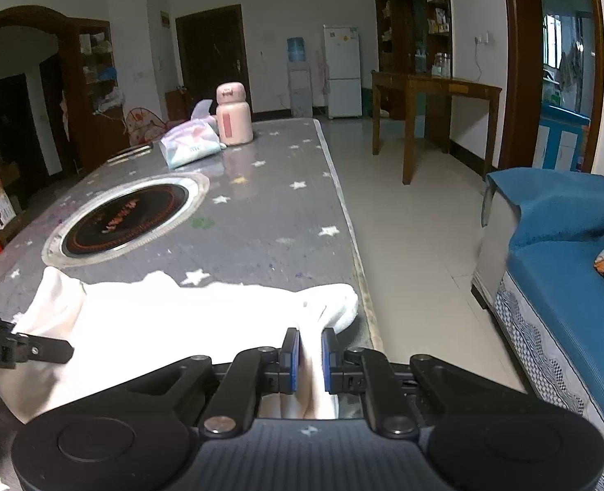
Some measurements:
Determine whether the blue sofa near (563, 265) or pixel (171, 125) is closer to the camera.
blue sofa near (563, 265)
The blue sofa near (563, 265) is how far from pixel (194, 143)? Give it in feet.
3.4
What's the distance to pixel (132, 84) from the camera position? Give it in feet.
10.5
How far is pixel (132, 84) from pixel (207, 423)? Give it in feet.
14.7
